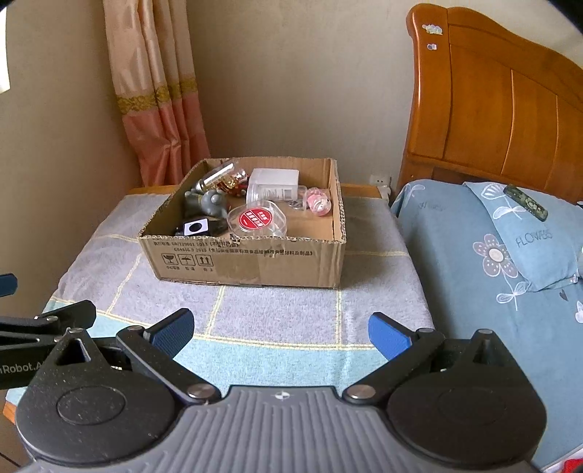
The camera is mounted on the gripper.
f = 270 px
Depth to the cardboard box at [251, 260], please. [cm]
I'd estimate 31.2 cm.
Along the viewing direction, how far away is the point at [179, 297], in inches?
13.1 in from the camera.
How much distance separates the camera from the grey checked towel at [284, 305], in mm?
323 mm from the camera.
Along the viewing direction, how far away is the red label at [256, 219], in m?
Close to 0.358 m.
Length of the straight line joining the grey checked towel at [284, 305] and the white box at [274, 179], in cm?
Somewhere around 22.9 cm.
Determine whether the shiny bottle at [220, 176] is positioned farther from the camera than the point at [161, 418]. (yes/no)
yes
